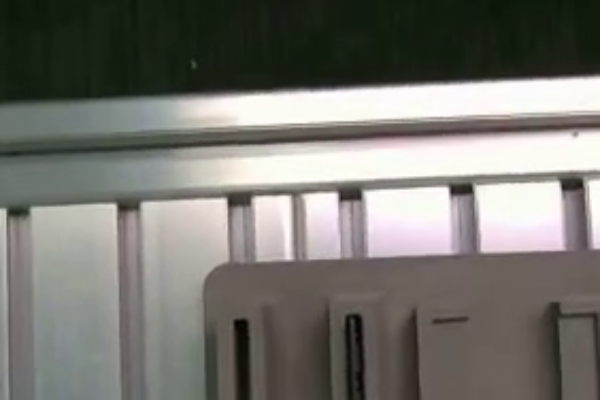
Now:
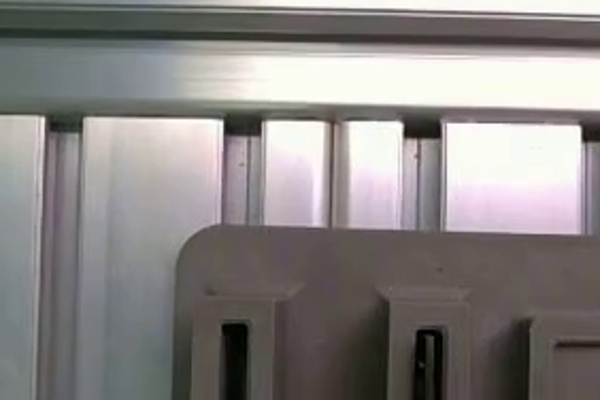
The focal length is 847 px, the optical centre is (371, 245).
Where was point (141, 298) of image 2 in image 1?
[182, 312]
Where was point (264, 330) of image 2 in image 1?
[258, 323]
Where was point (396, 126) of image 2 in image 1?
[334, 194]
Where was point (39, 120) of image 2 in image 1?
[112, 205]
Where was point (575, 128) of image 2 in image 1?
[445, 188]
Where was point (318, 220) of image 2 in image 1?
[289, 255]
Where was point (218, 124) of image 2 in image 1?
[223, 200]
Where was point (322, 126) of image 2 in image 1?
[288, 197]
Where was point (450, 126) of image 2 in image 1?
[367, 193]
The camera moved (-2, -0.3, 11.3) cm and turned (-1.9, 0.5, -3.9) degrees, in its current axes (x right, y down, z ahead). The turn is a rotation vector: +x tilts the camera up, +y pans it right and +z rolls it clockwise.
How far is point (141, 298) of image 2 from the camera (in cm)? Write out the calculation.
Same point in image 1: (182, 312)
Lens distortion: small
Corrected for the turn = (182, 312) rotated by (1.9, -0.5, 3.9) degrees = (171, 271)
Disparity in x = 171 − 141 = 30 px
Pixels from centre = 171 − 371 = -200 px
Depth = (focal length × move right − pixels from centre × move ahead) / disparity = (847 × (-2) − (-200) × 11.3) / 30 = (-1694 − (-2260)) / 30 = 566 / 30 = 18.9 cm
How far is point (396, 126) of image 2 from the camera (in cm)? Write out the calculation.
Same point in image 1: (334, 194)
Lens distortion: small
Corrected for the turn = (334, 194) rotated by (1.9, -0.5, 3.9) degrees = (331, 163)
Disparity in x = 331 − 396 = -65 px
Pixels from centre = 331 − 371 = -40 px
Depth = (focal length × move right − pixels from centre × move ahead) / disparity = (847 × (-2) − (-40) × 11.3) / (-65) = (-1694 − (-452)) / (-65) = -1242 / (-65) = 19.1 cm
